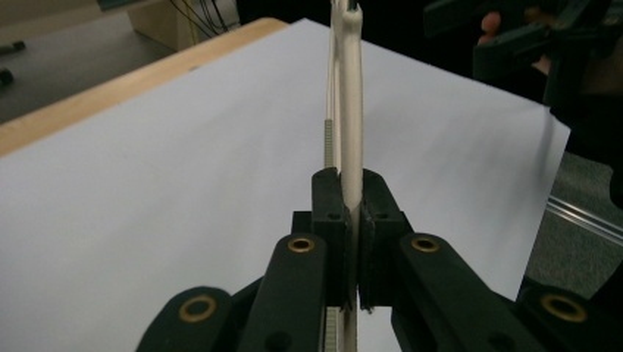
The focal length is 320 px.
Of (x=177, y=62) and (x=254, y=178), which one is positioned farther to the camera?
(x=177, y=62)

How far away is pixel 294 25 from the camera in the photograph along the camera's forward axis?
2.003 ft

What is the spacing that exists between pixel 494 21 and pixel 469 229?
0.617ft

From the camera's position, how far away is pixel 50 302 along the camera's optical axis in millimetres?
248

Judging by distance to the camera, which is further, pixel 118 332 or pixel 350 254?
pixel 118 332

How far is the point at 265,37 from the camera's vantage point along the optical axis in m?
0.572

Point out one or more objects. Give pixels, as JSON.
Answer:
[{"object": "hanger", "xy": [350, 110]}]

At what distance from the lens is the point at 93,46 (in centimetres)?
170.7

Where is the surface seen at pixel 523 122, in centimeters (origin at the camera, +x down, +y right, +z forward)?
(-7.4, 29.3, 43.7)

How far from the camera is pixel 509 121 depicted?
0.438 metres

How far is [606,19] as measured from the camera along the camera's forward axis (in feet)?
0.656

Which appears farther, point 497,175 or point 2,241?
point 497,175

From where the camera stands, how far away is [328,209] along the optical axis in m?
0.083

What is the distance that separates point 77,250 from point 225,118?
21.8cm

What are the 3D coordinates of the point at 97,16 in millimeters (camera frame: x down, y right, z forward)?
(-626, -840, 1240)

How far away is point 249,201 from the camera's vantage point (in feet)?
1.070

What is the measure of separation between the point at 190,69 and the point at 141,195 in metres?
0.278

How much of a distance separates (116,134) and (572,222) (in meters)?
1.333
